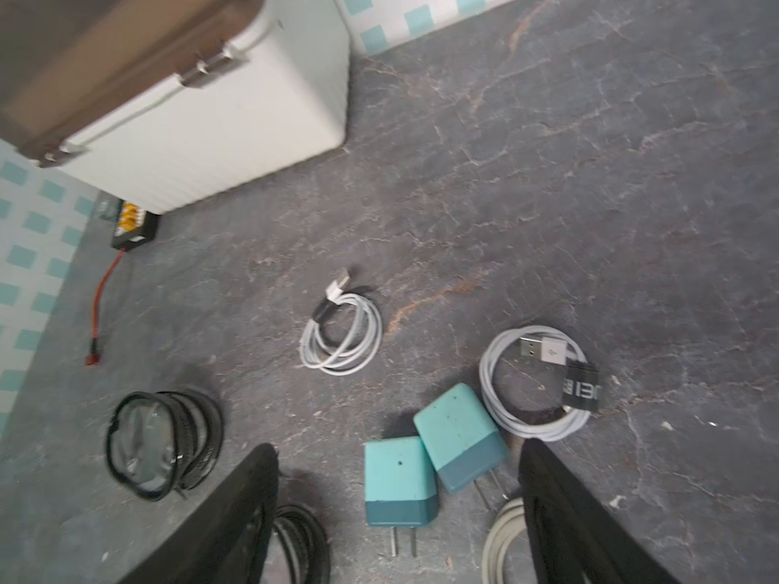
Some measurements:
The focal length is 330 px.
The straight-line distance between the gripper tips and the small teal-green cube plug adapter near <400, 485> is 5in.
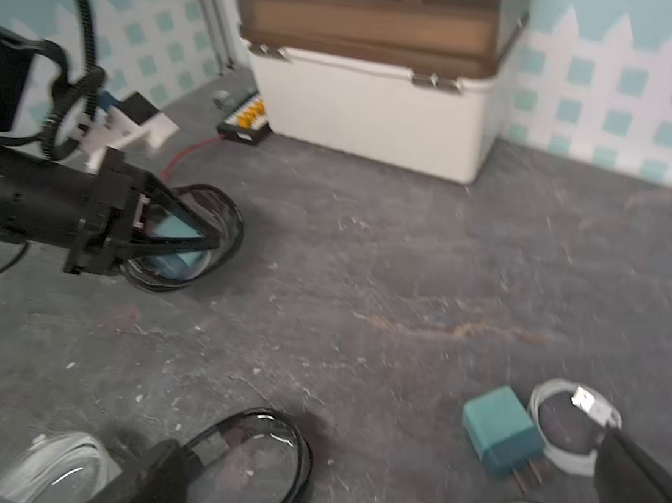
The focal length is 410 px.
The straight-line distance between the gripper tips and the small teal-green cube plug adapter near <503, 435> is 9in.
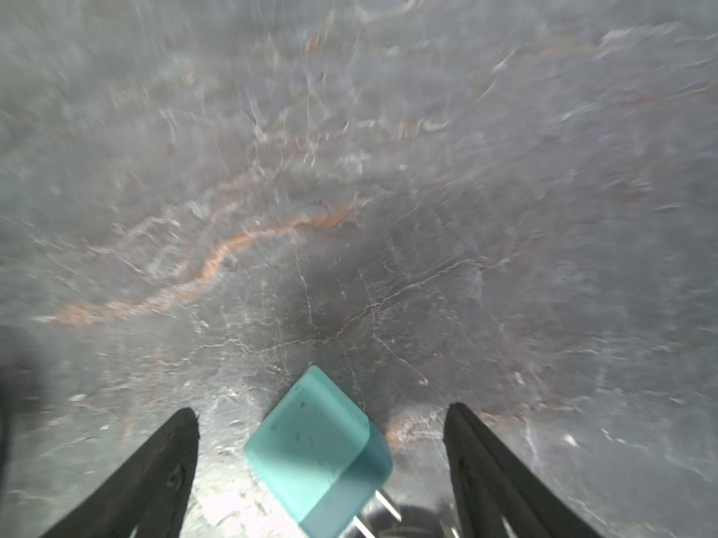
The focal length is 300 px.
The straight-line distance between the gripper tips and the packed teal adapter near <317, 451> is 1in.
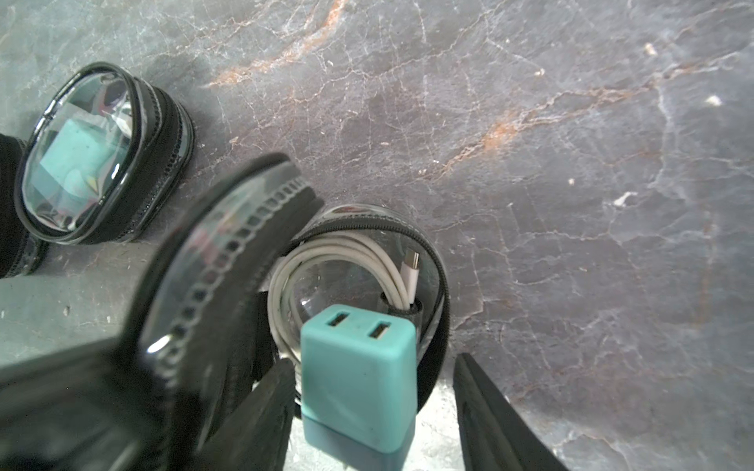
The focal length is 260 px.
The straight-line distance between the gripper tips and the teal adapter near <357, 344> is 1in.
